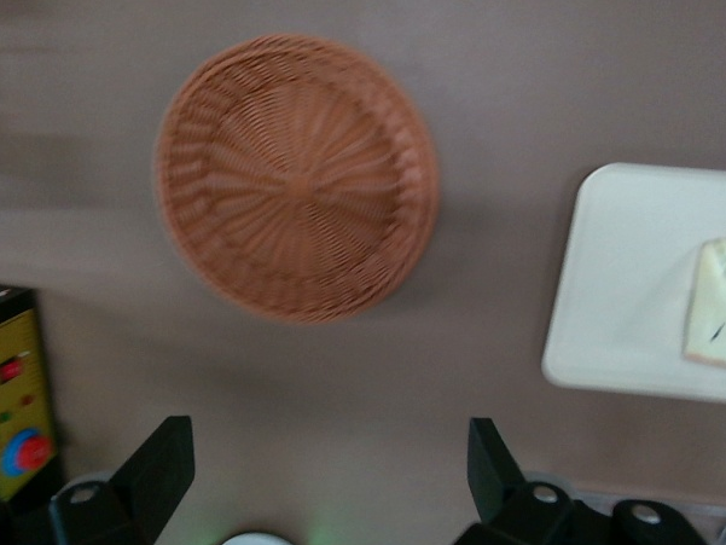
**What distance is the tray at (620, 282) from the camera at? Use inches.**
about 20.8 inches

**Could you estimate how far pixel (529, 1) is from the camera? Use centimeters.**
about 45.2 centimeters

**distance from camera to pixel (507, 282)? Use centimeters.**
about 54.3 centimeters

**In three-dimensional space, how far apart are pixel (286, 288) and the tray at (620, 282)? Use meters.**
about 0.382 meters

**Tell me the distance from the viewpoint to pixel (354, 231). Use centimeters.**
about 53.5 centimeters

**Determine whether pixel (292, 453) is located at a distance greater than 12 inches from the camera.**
yes

